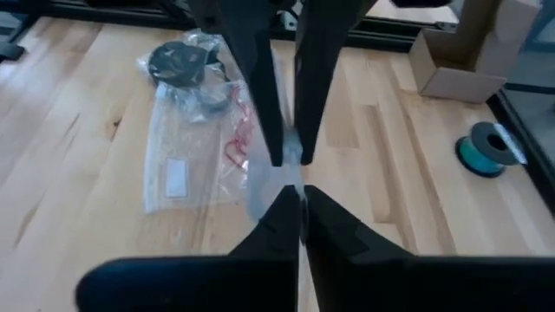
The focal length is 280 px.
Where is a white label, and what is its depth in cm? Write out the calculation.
Position in the image: (176, 165)
Edge pixels: (176, 159), (176, 197)
Apparent size = 197 - 159 = 38 px
Actual size ~ 4.4 cm
Depth = focal length * actual size / apparent size = 280 * 4.4 / 38 = 32.4 cm
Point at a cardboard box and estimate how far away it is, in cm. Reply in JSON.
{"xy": [463, 59], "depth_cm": 46.8}
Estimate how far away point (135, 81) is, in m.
0.391
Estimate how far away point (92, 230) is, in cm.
27.5
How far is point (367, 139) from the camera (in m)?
0.376
